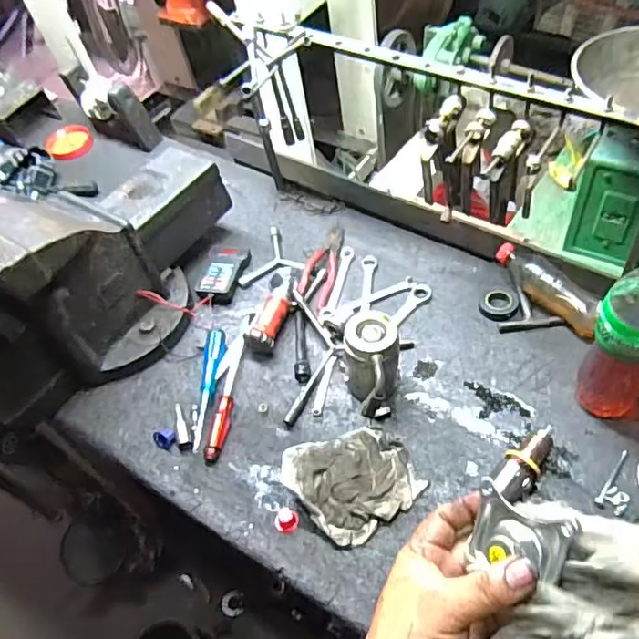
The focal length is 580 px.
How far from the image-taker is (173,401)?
2.872 ft

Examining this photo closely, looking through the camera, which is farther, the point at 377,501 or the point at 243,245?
the point at 243,245

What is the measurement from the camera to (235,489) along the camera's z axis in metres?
0.778

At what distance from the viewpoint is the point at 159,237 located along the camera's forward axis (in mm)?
927

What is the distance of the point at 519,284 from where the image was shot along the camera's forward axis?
2.830 ft

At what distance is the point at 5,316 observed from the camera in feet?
2.519

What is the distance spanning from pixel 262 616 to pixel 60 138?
1.195 m

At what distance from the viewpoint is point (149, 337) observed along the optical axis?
0.920 metres

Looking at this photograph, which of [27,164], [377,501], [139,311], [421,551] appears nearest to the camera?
[421,551]

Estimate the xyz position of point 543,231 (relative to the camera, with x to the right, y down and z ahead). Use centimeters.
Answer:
(40.9, -15.6, 102.6)

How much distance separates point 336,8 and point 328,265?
696 mm

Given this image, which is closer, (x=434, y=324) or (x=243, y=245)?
(x=434, y=324)

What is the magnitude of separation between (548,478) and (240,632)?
104.8cm

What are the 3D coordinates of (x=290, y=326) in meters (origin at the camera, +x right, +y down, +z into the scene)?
(-0.043, 0.015, 0.922)

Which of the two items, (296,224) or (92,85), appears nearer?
(296,224)

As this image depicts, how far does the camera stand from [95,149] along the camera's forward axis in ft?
4.303

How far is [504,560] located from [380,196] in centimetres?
81.9

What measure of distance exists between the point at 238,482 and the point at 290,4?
82.6cm

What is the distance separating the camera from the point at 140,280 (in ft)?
2.980

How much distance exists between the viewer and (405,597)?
346mm

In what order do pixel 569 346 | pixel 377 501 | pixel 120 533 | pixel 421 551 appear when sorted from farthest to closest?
pixel 120 533 → pixel 569 346 → pixel 377 501 → pixel 421 551

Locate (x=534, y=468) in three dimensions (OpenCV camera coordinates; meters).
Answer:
(0.263, 0.183, 0.668)

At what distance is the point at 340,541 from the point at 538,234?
2.147 ft
